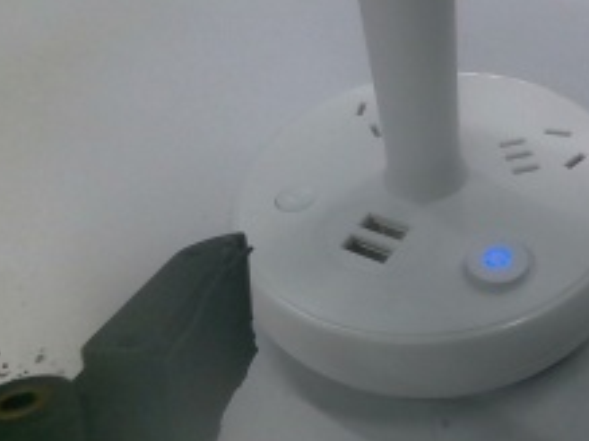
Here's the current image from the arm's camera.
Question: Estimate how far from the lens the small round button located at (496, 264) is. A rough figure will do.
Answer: 132mm

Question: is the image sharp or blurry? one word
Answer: Blurry

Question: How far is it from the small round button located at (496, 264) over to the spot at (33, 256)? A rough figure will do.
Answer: 169mm

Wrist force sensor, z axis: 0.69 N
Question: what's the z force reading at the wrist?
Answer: 0.69 N

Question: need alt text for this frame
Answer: A dark gripper finger beside a round white base with sockets, USB ports and buttons.

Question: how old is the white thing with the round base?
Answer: Can't tell from the photo.

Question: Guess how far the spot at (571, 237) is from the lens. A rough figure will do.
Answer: 134mm

